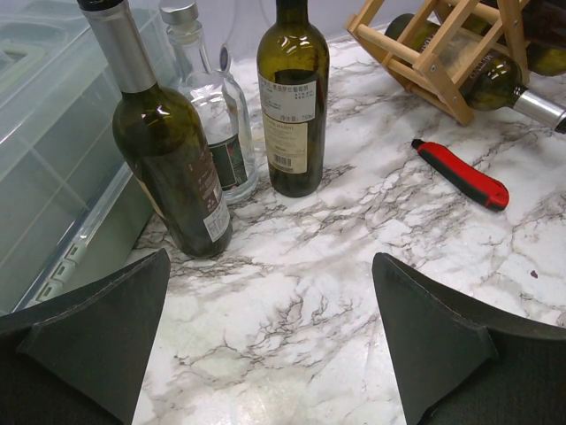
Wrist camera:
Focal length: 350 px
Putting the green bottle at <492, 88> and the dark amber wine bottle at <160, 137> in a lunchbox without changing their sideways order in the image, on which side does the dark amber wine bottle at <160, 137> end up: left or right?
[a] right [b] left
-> [b]
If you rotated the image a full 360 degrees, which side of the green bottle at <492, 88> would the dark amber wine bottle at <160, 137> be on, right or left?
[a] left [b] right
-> [a]
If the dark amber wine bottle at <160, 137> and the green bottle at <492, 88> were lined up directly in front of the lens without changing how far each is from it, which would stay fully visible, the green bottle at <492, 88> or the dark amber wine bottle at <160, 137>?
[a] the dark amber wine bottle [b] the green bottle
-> [a]
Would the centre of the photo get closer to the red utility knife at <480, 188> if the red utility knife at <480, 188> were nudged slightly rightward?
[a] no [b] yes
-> [a]
